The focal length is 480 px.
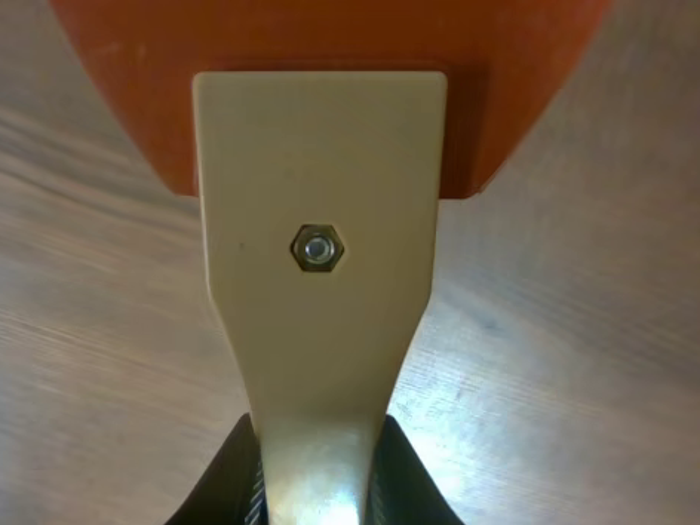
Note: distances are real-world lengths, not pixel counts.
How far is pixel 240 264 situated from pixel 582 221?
0.18m

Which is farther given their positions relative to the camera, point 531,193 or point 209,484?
point 531,193

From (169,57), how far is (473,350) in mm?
198

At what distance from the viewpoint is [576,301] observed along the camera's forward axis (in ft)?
0.73

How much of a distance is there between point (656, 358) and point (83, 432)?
28.5 cm

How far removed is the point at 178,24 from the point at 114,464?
259 mm

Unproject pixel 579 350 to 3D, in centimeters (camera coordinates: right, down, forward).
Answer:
(10.5, 4.1, 22.9)

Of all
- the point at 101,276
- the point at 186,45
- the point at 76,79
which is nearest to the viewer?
the point at 186,45

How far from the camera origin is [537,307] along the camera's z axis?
22.2cm

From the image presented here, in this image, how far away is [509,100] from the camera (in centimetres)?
6.4

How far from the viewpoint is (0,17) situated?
0.18 metres

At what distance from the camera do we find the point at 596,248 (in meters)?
0.21

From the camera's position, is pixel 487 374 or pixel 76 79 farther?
pixel 487 374

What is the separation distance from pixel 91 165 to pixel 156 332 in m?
0.08

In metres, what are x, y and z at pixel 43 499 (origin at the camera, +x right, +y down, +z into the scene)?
(-0.173, 0.134, 0.258)

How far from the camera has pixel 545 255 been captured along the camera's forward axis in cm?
21.4

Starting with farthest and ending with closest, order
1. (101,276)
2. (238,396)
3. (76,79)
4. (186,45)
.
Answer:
(238,396), (101,276), (76,79), (186,45)

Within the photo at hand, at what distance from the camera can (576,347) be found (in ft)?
0.75

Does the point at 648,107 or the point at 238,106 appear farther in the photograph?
the point at 648,107

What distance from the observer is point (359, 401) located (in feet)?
0.25

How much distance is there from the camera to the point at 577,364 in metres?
0.23

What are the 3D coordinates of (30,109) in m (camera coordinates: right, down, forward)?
(-0.133, -0.064, 0.189)

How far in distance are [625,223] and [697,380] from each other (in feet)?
0.29
